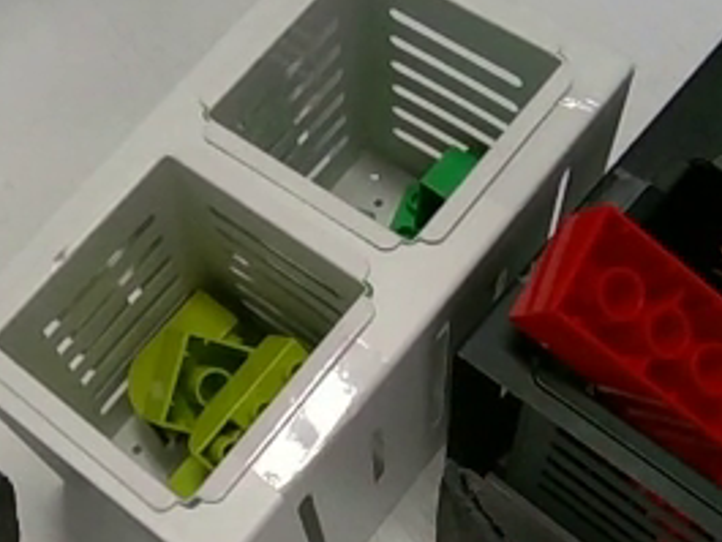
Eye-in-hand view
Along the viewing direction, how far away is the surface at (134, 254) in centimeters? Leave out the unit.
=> 32
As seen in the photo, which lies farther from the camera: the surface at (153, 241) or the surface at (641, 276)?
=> surface at (153, 241)
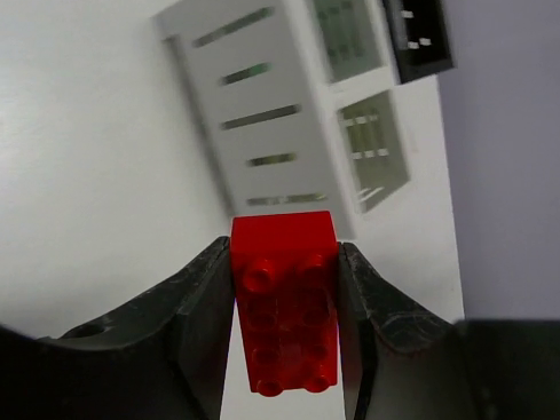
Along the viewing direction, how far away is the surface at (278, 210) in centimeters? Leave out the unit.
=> 34
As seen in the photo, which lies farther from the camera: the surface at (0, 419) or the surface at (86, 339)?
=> surface at (86, 339)
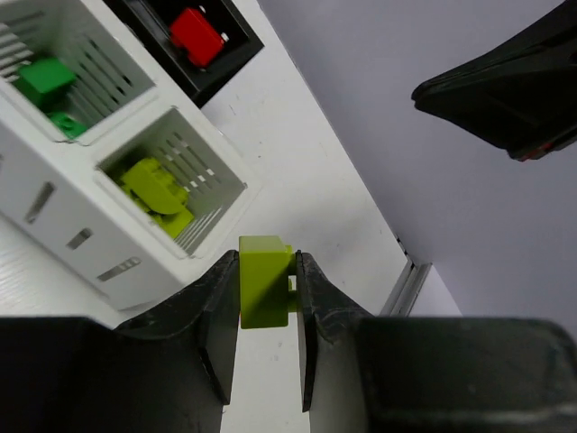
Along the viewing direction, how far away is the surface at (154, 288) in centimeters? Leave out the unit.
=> 23
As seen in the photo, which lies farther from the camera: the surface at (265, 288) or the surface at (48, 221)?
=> surface at (48, 221)
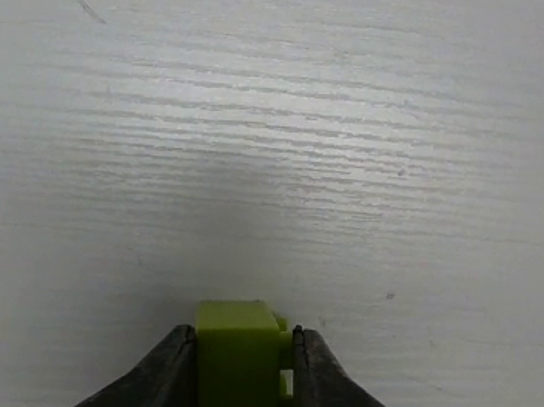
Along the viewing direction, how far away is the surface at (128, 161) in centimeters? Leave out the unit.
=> 16
